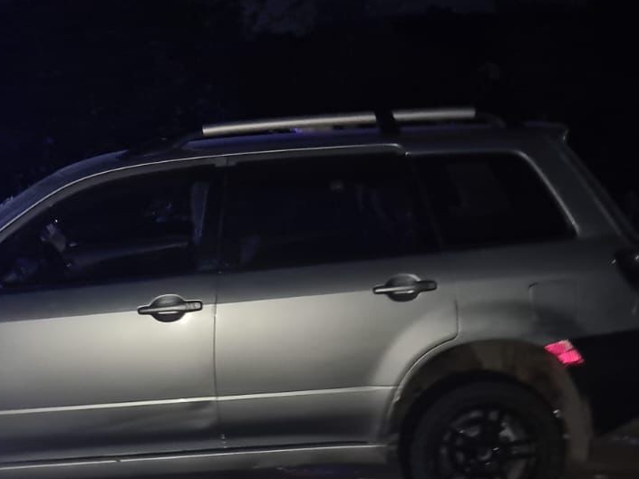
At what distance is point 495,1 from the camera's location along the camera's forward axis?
1846 cm

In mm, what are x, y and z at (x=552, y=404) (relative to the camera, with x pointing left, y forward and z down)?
(-1103, 6779, 784)

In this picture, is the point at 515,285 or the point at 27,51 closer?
the point at 515,285

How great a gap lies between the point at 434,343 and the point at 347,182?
2.93 ft

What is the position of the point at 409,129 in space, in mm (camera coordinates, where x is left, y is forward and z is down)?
(-433, 7016, -530)

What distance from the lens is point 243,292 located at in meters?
6.56

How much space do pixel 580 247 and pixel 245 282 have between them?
5.17 ft

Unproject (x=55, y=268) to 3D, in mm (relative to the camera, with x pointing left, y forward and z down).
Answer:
(1277, 6823, 138)

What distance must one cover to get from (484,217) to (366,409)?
3.54ft

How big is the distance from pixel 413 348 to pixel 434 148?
976 mm

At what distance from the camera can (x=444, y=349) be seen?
664 centimetres

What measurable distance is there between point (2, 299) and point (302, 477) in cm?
222

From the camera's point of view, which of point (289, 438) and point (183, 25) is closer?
point (289, 438)

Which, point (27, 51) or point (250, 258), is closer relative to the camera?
point (250, 258)

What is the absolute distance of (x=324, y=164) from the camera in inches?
271

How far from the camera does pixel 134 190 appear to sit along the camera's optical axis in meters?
6.86

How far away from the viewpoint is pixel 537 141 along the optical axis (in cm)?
691

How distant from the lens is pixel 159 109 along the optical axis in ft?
48.9

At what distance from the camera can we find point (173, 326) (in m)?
6.51

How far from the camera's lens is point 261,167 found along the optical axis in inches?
270

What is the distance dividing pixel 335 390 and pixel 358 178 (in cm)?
104
